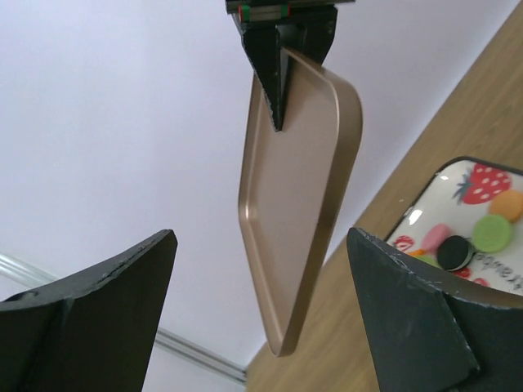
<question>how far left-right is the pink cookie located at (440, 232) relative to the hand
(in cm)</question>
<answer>Right 23.8 cm.</answer>
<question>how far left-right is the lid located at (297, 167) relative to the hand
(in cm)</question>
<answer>Right 2.5 cm.</answer>
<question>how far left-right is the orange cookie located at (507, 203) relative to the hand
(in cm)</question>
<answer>Right 27.8 cm.</answer>
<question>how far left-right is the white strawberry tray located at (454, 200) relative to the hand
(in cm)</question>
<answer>Right 27.0 cm.</answer>
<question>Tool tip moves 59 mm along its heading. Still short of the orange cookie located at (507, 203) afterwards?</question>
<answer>Yep.</answer>
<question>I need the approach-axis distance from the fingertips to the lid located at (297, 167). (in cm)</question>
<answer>7.7 cm.</answer>
